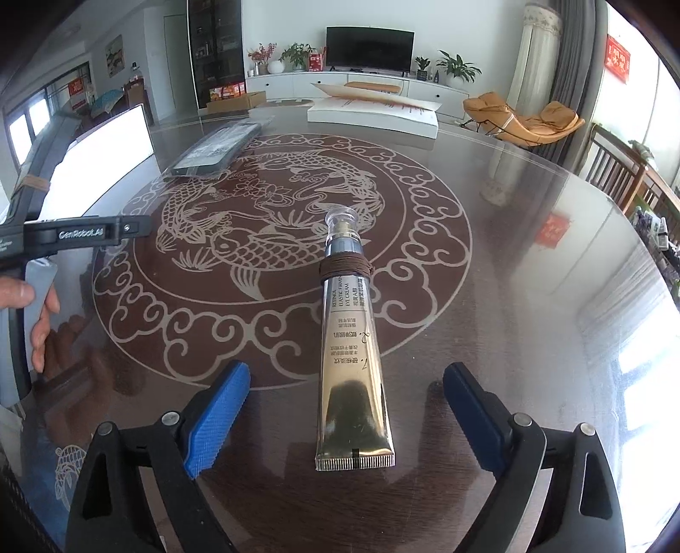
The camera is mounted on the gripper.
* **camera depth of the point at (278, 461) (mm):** 94
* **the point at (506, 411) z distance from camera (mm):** 70
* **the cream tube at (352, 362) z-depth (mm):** 98
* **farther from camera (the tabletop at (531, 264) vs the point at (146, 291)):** tabletop at (531, 264)
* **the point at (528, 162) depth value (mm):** 336
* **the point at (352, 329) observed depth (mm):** 107
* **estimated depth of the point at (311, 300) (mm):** 147
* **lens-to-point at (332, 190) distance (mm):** 219
